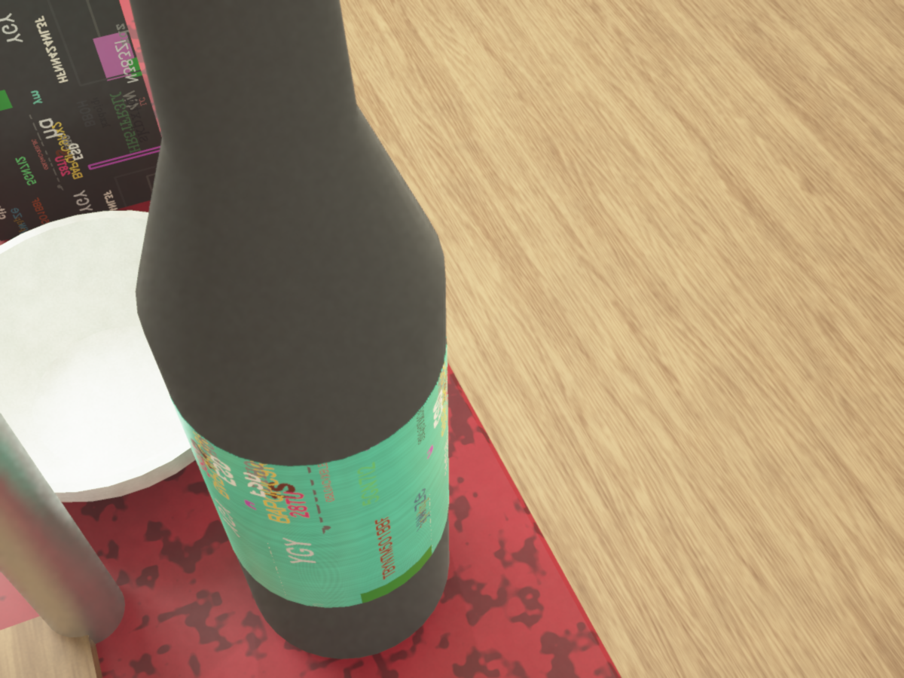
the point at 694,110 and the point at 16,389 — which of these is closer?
the point at 16,389

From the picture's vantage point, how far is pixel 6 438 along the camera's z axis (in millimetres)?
229

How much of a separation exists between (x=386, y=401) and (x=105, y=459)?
0.168m

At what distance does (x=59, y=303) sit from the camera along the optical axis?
359mm

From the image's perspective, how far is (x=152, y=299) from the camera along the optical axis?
19.0 centimetres

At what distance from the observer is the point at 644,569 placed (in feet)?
4.292

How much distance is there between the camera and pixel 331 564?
247 millimetres

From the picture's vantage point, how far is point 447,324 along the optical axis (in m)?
1.524

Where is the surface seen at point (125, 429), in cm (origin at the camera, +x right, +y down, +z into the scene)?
(-10.5, 2.9, 34.1)

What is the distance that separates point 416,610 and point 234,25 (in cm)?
19.5

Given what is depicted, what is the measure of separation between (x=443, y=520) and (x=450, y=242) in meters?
1.351

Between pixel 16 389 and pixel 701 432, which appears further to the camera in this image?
pixel 701 432

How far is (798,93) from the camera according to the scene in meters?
1.801

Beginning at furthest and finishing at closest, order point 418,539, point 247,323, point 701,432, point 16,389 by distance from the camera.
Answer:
1. point 701,432
2. point 16,389
3. point 418,539
4. point 247,323

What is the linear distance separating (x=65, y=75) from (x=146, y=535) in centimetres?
15.2

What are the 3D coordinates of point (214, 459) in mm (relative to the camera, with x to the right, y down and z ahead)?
(-49, 25, 217)

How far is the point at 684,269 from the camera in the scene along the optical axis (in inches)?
62.26

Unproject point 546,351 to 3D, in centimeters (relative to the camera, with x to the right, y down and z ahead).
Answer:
(13.4, 1.8, 149.7)

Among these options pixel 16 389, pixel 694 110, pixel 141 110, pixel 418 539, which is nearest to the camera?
pixel 418 539

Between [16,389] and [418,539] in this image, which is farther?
[16,389]

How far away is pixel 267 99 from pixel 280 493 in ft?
0.308

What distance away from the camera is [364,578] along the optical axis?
257 millimetres

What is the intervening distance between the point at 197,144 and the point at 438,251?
59 millimetres
